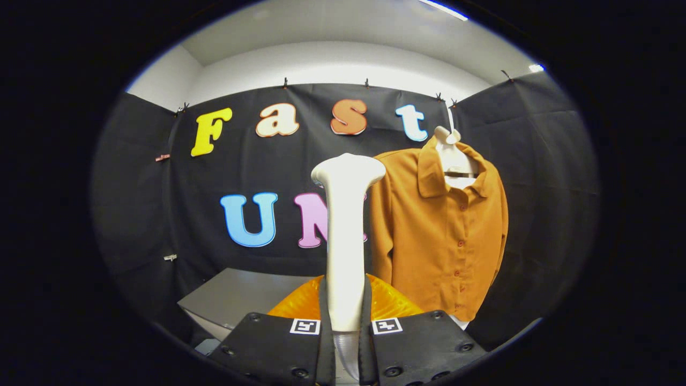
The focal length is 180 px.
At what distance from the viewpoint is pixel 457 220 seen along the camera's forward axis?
0.334 m

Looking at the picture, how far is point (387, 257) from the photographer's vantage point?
33.9cm

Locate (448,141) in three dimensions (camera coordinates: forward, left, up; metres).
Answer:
(0.361, -0.256, 0.169)

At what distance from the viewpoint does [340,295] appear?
4.05 inches

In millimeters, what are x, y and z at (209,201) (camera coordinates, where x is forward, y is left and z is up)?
(729, 724, -9)

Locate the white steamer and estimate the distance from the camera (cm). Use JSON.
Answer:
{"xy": [345, 236], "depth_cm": 13.1}

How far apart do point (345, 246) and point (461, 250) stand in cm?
35.3

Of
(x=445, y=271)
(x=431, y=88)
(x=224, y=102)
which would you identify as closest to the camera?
(x=445, y=271)

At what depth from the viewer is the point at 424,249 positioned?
0.333m

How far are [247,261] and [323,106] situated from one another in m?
1.053

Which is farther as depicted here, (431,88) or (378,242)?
(431,88)

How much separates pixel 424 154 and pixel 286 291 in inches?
20.66

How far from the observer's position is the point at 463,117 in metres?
0.905

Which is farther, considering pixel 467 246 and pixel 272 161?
pixel 272 161

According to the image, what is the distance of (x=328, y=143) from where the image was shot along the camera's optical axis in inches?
33.84

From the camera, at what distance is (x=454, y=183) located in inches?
13.58

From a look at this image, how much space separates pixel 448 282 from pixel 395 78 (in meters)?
1.379

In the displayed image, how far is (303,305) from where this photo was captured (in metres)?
0.086
